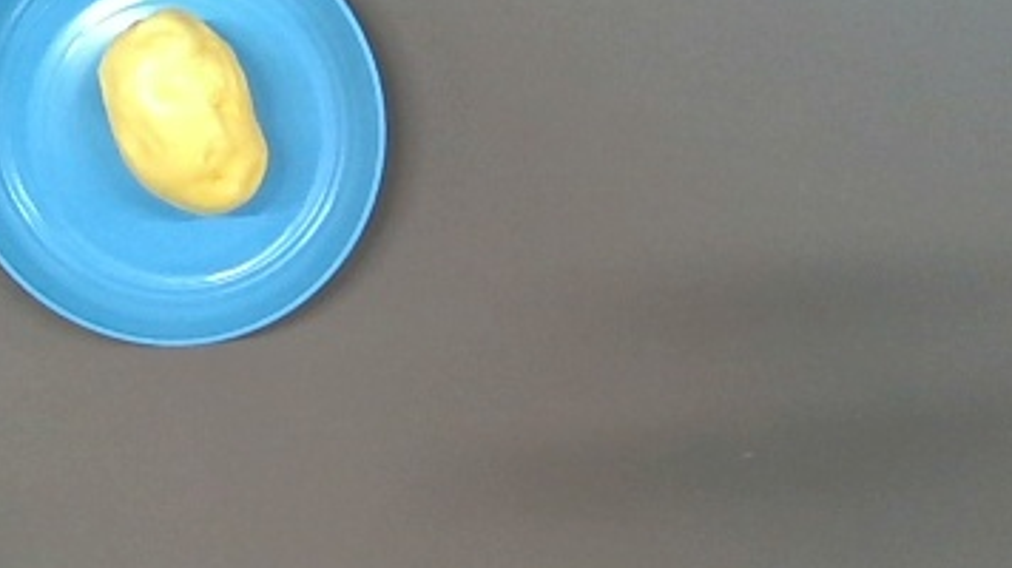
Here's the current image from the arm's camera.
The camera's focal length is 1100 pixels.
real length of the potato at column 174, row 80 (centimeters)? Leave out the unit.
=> 8.7
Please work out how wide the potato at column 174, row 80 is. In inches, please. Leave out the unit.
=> 2.4
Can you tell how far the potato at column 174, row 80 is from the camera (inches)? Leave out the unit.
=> 18.2
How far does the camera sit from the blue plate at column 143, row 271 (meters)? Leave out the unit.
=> 0.528
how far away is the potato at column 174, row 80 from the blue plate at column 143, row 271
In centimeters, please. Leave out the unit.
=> 10.4
